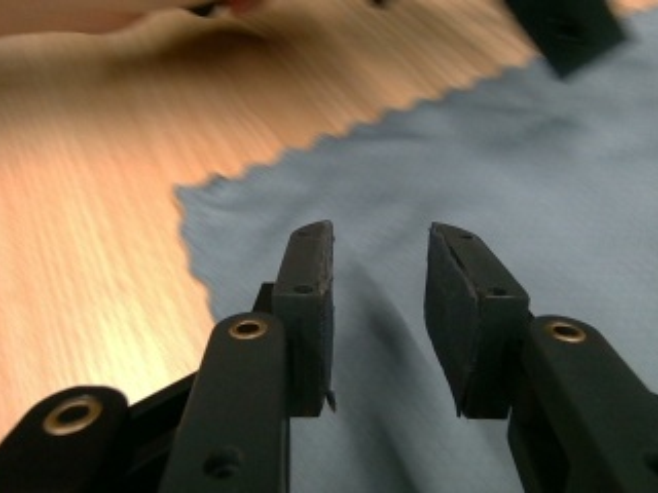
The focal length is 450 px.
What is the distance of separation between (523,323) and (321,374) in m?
0.034

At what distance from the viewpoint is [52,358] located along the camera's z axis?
0.121 meters

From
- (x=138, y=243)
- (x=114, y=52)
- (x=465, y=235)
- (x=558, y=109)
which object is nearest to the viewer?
(x=465, y=235)

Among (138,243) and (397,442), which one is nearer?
(397,442)

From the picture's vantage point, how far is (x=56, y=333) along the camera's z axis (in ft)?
0.409

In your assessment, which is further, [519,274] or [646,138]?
[646,138]

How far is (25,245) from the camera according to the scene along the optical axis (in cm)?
14.1

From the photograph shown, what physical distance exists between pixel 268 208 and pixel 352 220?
0.027 metres

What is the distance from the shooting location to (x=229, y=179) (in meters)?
0.151

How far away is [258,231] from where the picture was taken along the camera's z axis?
139 millimetres

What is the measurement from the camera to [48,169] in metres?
0.157

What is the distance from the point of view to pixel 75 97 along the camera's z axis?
6.94 inches

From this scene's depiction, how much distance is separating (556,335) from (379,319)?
0.196 ft

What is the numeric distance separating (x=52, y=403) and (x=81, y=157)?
124mm

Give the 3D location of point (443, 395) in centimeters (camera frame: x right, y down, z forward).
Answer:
(2.9, 3.7, 11.1)

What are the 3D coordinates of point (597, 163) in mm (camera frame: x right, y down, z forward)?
(91, -28, 148)

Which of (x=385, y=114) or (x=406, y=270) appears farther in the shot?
(x=385, y=114)

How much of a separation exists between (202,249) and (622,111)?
0.514 feet

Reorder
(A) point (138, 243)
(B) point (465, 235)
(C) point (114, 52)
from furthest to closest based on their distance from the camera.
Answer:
(C) point (114, 52), (A) point (138, 243), (B) point (465, 235)

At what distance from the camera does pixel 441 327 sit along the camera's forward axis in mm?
89

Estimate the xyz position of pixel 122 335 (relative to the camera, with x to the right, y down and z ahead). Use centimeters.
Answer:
(-5.6, 2.4, 12.3)

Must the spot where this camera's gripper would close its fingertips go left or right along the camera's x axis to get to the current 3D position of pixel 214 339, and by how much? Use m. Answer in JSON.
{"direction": "left", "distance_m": 0.030}

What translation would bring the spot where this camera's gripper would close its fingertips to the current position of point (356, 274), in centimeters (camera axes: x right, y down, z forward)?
(-0.5, 0.2, 1.8)

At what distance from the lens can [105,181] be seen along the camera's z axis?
15.3cm

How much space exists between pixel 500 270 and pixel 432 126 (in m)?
0.095

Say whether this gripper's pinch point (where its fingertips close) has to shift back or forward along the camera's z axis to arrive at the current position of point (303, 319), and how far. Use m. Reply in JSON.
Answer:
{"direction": "back", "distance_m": 0.039}

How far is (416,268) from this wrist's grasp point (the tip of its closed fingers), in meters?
0.022
